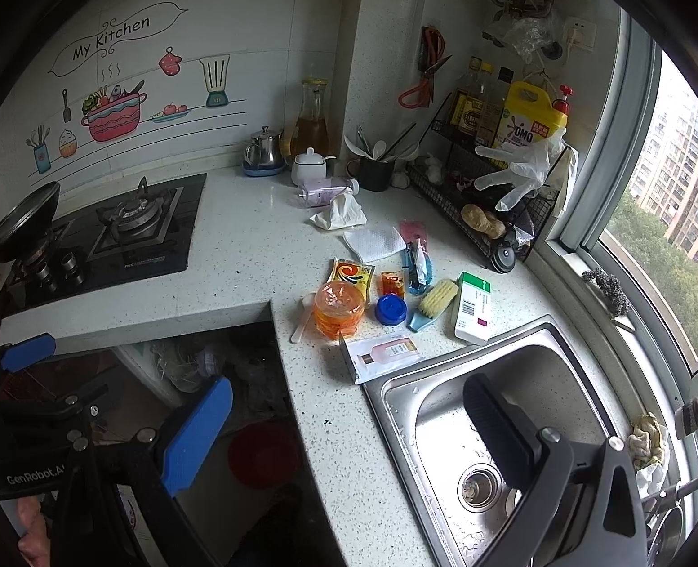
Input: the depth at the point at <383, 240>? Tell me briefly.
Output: The point at <383, 240> is at a depth of 481 millimetres.
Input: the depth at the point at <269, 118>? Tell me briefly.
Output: The point at <269, 118> is at a depth of 650 millimetres.
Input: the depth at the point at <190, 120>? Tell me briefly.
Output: The point at <190, 120> is at a depth of 562 millimetres.
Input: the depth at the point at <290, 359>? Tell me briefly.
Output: The point at <290, 359> is at a depth of 315 millimetres.
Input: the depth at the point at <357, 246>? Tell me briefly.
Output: The point at <357, 246> is at a depth of 475 millimetres.
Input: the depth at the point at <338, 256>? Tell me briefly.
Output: The point at <338, 256> is at a depth of 461 millimetres.
